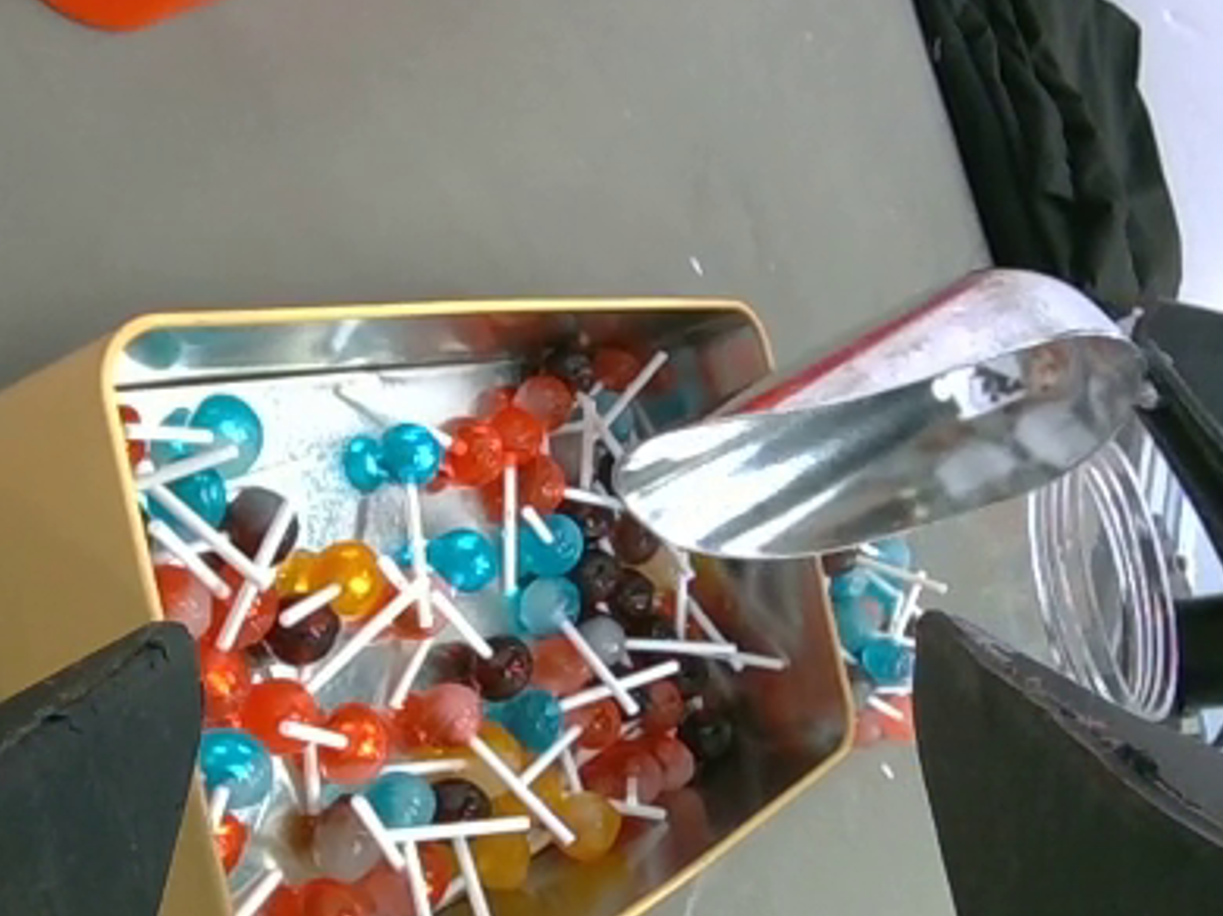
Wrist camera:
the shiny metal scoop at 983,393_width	4.2 centimeters
